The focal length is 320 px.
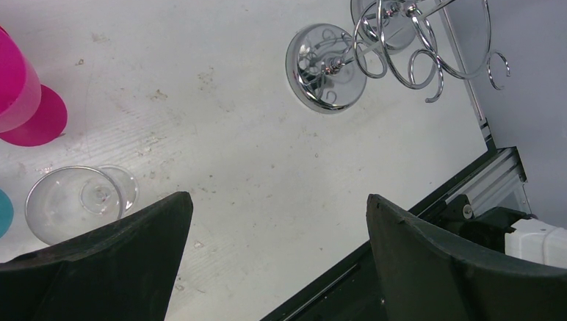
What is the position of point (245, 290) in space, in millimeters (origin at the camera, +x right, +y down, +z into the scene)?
(-55, 188, 459)

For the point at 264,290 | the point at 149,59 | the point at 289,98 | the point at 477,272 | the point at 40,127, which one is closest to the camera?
the point at 477,272

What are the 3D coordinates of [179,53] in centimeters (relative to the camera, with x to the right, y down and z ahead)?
(-14.3, -14.7, 43.9)

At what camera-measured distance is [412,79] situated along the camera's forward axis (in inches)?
22.45

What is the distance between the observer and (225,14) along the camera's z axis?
46.9 cm

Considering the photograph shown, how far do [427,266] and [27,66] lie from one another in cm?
29.3

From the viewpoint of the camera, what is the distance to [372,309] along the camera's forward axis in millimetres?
544

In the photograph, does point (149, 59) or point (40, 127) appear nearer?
point (40, 127)

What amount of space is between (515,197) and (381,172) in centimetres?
41.0

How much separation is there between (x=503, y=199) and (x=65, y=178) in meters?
0.837

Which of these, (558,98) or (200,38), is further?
(558,98)

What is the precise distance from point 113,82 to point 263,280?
1.113 ft

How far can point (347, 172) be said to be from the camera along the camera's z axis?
54.2cm

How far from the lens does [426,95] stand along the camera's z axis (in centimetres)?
63.1

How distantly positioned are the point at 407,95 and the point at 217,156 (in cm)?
38.6

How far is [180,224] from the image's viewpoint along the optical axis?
135 millimetres

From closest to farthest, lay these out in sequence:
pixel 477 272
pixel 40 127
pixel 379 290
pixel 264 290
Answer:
pixel 477 272
pixel 40 127
pixel 264 290
pixel 379 290

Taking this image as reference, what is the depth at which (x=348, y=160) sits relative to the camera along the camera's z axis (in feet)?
1.786

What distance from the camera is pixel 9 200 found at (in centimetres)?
35.4

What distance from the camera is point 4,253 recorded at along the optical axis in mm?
351

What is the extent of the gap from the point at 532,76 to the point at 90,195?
818mm

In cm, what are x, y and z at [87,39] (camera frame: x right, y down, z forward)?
(-24.3, -15.0, 39.4)

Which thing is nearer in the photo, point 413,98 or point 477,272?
point 477,272
